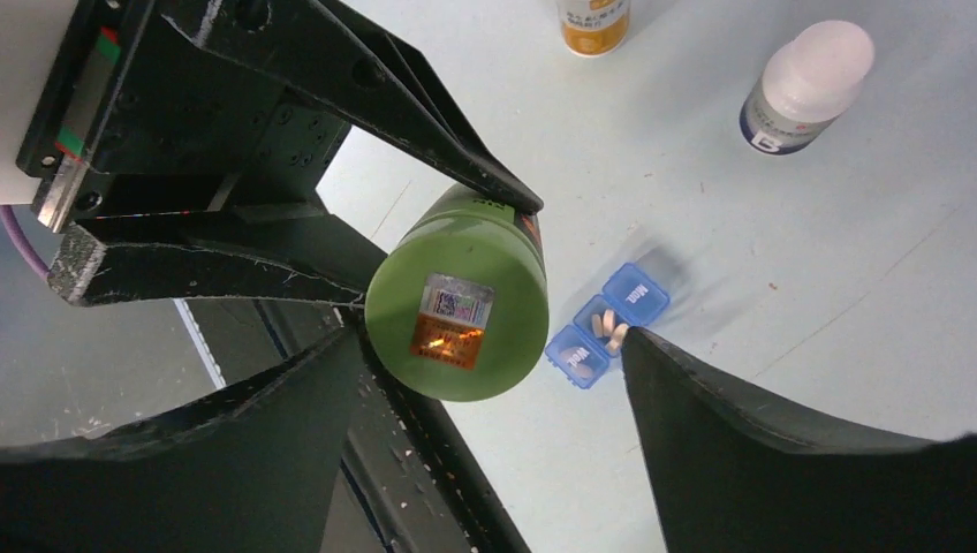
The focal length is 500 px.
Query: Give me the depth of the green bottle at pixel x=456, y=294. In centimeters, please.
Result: 12.9
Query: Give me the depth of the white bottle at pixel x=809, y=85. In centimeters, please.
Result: 25.7
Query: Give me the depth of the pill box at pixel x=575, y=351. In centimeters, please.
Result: 33.2
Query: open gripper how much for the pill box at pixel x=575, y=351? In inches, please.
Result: 1.5
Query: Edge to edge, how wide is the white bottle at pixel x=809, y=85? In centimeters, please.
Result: 4.8
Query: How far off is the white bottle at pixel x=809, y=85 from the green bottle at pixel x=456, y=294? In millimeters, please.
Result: 241
